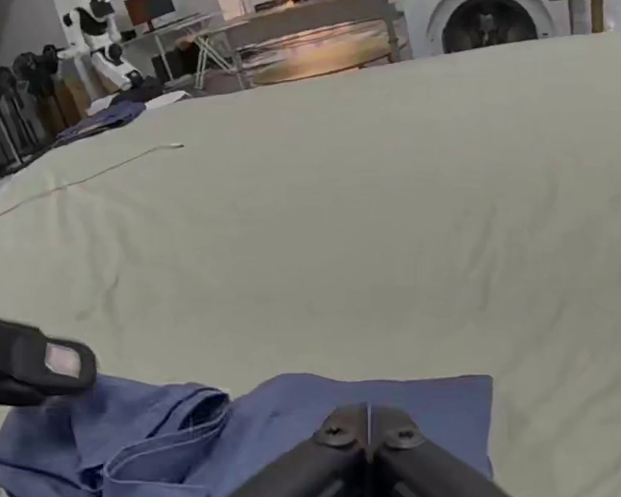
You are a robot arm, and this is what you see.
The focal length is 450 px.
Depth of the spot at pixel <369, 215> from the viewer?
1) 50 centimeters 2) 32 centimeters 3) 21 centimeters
1
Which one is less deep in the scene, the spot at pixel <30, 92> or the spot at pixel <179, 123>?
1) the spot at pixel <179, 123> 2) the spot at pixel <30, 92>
1
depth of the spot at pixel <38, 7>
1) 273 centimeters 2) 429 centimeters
2
